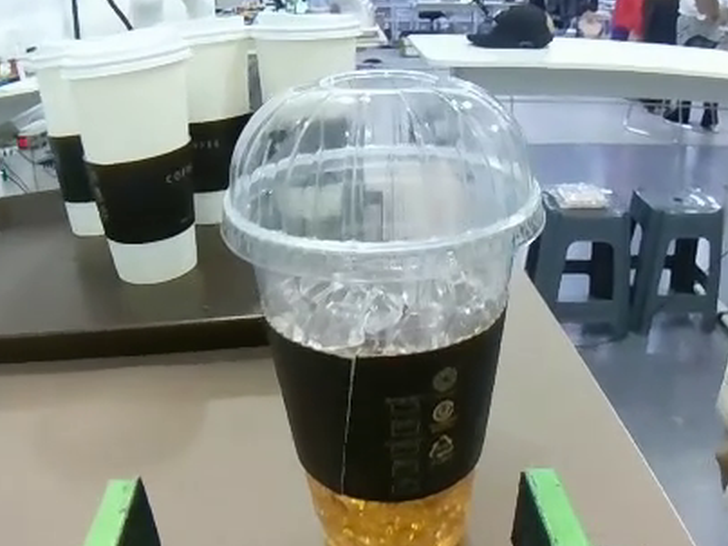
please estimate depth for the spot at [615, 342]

approx. 1.97 m

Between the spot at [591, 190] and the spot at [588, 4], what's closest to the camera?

the spot at [591, 190]

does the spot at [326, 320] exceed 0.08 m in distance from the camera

yes

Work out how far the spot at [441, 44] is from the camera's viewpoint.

approx. 1.82 m

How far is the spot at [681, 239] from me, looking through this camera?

approx. 2.04 m

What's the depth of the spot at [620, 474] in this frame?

approx. 0.28 m

